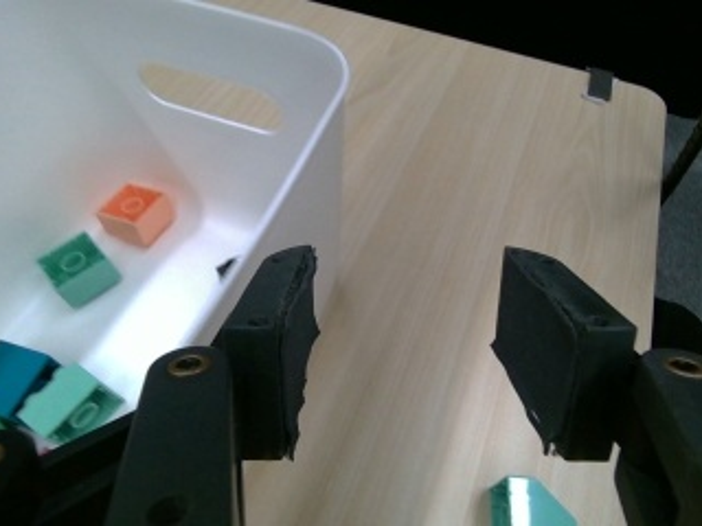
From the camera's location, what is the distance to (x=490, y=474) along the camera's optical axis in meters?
0.240

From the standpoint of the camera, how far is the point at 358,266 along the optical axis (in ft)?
1.027

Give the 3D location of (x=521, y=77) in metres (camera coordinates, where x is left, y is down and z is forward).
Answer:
(-0.158, -0.173, 0.436)

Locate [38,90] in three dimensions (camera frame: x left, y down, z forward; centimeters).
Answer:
(16.1, -8.9, 25.0)

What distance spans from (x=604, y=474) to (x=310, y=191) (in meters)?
0.210

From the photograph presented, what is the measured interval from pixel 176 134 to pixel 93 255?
8.7 cm

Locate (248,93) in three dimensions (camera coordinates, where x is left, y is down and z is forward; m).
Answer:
(0.088, -0.148, 0.416)

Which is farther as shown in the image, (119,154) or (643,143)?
(643,143)

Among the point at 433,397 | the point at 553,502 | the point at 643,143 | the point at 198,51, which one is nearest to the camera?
the point at 553,502

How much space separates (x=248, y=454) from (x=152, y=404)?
2.4 cm

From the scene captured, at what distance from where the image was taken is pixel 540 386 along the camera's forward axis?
83 mm

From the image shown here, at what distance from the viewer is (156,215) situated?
0.305m

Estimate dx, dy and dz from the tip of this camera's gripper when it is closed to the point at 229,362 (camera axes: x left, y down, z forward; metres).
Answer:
(0.032, 0.008, -0.040)

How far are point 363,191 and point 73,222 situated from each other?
0.621 ft

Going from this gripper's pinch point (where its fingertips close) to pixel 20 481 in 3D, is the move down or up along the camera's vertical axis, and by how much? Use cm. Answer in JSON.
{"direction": "down", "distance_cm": 1.8}

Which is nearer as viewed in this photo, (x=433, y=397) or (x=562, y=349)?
(x=562, y=349)

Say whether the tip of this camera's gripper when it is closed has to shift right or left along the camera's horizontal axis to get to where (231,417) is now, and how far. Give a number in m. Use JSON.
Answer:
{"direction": "left", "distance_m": 0.029}

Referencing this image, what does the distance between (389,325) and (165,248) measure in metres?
0.152

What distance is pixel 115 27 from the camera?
0.773ft

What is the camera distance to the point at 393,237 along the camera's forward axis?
327 mm

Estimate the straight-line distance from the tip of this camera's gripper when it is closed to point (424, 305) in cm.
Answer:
18.7

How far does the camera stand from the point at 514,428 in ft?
0.832

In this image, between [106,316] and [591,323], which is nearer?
[591,323]

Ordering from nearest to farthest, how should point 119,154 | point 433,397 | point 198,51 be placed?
point 198,51 → point 433,397 → point 119,154

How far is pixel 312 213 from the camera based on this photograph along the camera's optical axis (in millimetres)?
186

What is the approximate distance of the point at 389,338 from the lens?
0.283 meters

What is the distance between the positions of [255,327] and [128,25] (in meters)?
0.221
